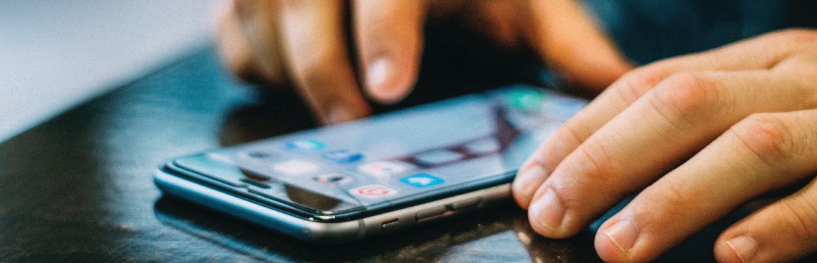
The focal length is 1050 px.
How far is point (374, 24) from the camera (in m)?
0.40
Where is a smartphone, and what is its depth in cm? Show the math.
Pixel: (376, 166)
Endpoints: (160, 188), (585, 104)
Span in the image = √((585 - 160)² + (188 - 104)²) = 433 px
Actual span ≈ 12.8 cm
Distance from the camera = focal length · actual span / span in the image = 1050 · 12.8 / 433 = 31.0 cm
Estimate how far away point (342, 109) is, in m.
0.42
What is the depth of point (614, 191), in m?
0.28
